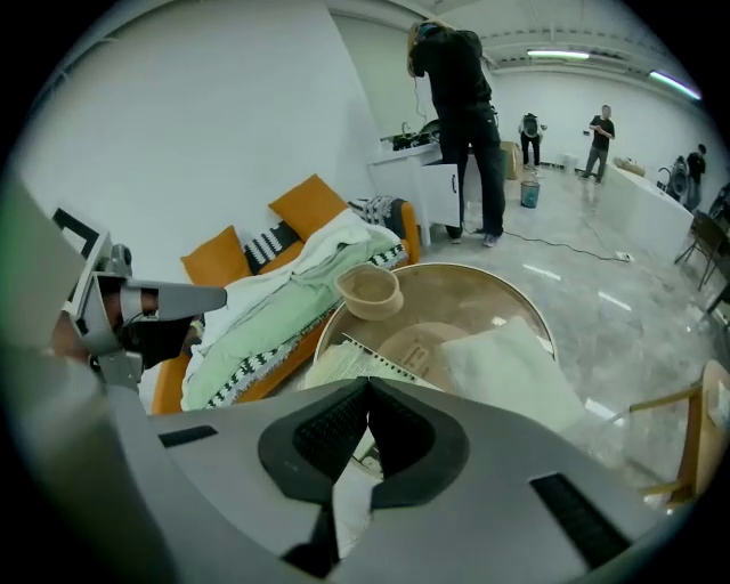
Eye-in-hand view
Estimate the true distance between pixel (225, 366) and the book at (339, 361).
641 mm
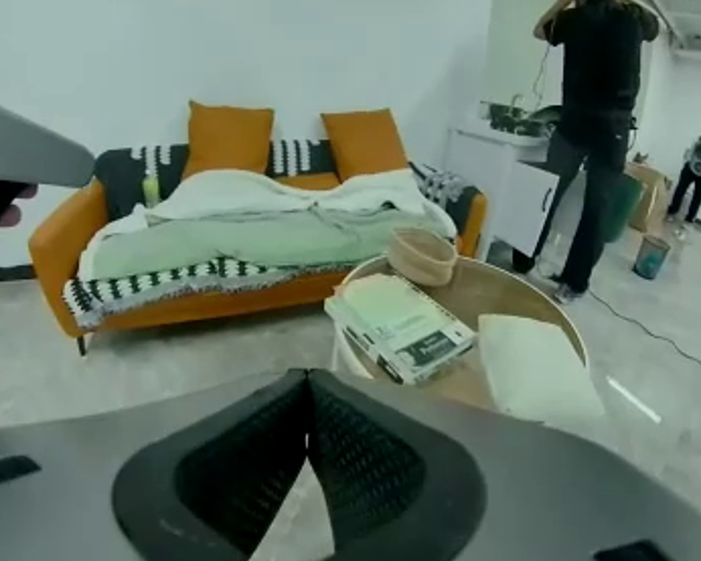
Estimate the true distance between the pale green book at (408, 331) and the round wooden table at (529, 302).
501 mm
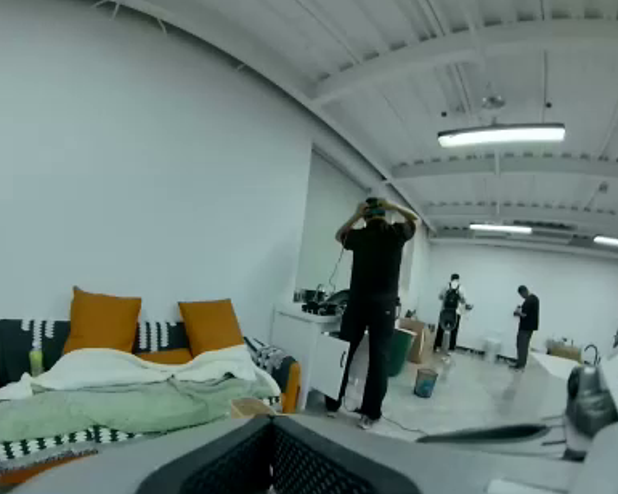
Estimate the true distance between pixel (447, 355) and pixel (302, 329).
4285 mm
